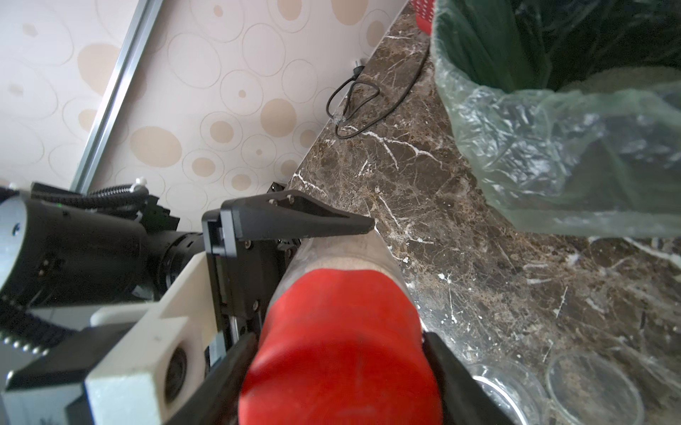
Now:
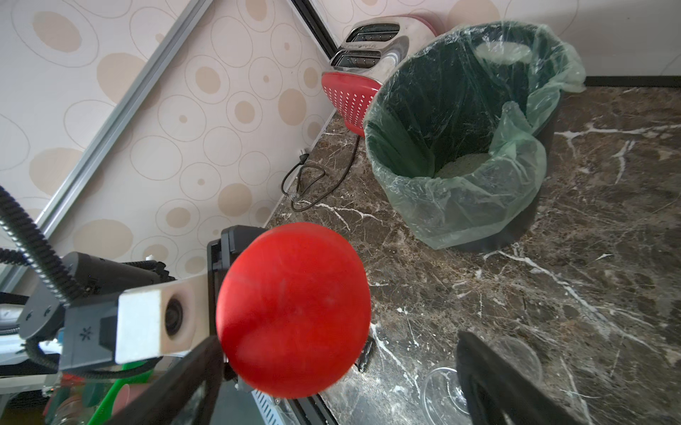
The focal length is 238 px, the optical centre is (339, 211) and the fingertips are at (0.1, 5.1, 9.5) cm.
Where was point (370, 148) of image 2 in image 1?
[438, 36]
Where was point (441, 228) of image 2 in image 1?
[547, 198]
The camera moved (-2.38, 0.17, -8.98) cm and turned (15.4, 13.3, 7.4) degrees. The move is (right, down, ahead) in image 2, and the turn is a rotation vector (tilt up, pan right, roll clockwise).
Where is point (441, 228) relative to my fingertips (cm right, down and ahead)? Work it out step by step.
Match in image 1: (547, 198)
Lens distortion: small
Without the rotation = (547, 198) rotated by (-15.4, -13.3, -7.4) degrees = (467, 240)
Disparity in x = 467 − 441 = 26 px
Pixels from centre = 467 − 339 = 128 px
Depth = (focal length × move right − pixels from centre × move ahead) ÷ disparity = (238 × (-2.38) − 128 × (-8.98)) ÷ 26 = (-566.44 − (-1149.44)) ÷ 26 = 583 ÷ 26 = 22.4 cm
Right of the camera = (x − centre x) × depth ÷ focal length = (441 − 339) × 22.4 ÷ 238 = 9.6 cm
Down from the camera = (y − centre y) × depth ÷ focal length = (228 − 211) × 22.4 ÷ 238 = 1.6 cm
From the fingertips = (right, down, depth) − fingertips = (9.6, 1.6, 22.4) − (0.1, 5.1, 9.5) = (9.5, -3.5, 12.9) cm
If I closed now, would that point be between the fingertips? no
